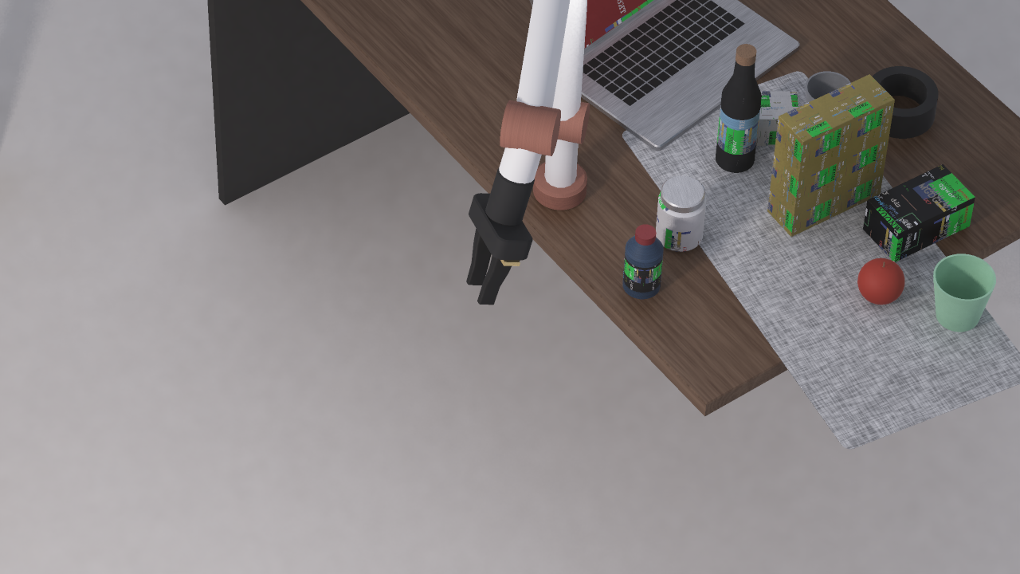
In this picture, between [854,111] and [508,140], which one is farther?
[854,111]

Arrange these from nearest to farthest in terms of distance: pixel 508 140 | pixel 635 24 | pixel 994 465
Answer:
pixel 508 140 → pixel 635 24 → pixel 994 465

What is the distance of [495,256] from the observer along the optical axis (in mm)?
4467

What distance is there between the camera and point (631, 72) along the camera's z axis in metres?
5.356

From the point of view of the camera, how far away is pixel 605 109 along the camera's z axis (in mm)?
5304

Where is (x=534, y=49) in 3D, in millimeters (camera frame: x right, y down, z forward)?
(32, -308, 4467)

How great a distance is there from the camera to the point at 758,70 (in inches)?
211.32

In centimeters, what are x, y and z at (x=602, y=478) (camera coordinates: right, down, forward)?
(15.6, 32.2, 577.3)

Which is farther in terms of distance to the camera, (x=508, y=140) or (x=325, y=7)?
(x=325, y=7)

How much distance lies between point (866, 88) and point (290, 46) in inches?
51.03

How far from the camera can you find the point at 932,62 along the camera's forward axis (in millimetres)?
5407

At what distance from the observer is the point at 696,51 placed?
17.686 feet

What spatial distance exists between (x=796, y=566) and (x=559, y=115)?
4.793ft

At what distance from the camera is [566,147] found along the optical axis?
16.719ft

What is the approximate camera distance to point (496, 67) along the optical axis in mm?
5376

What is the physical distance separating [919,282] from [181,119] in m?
1.732

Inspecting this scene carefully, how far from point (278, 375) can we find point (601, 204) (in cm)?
93.5
